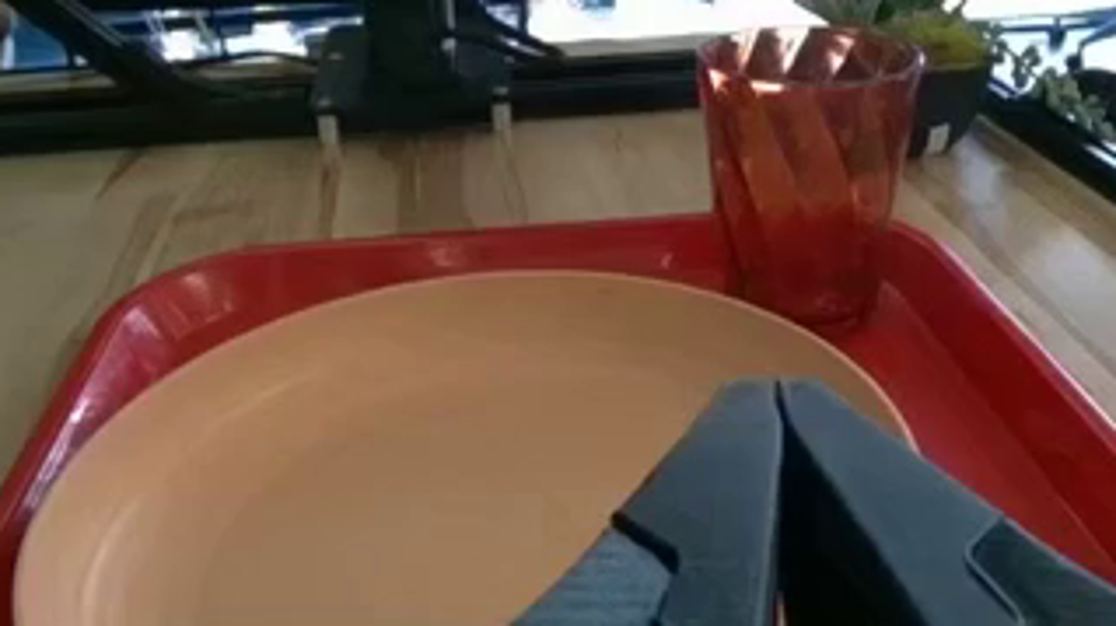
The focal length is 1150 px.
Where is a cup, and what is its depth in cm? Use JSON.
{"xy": [813, 85], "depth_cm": 45.3}
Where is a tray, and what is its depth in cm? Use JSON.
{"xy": [1009, 421], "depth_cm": 41.9}
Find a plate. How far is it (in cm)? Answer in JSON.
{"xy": [323, 508], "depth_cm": 36.7}
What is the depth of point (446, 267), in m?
0.520
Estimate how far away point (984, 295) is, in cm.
46.6
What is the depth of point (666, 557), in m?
0.069
